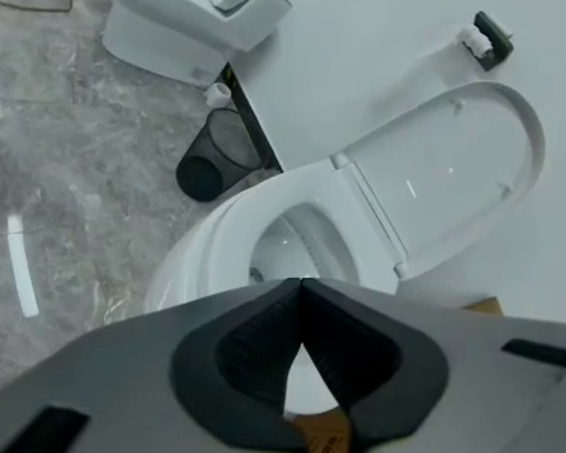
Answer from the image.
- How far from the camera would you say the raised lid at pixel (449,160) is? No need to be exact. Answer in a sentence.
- The image puts the raised lid at pixel (449,160) at a depth of 48 cm.
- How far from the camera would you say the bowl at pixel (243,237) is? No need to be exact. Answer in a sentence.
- The image puts the bowl at pixel (243,237) at a depth of 33 cm.
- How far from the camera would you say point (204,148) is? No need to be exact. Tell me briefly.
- The image puts point (204,148) at a depth of 60 cm.
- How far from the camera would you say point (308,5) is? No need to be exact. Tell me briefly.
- The image puts point (308,5) at a depth of 73 cm.
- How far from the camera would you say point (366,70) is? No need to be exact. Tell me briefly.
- The image puts point (366,70) at a depth of 70 cm.
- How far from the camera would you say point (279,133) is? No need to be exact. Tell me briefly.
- The image puts point (279,133) at a depth of 101 cm.
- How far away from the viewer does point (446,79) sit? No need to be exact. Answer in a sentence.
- Seen from the camera, point (446,79) lies at a depth of 56 cm.
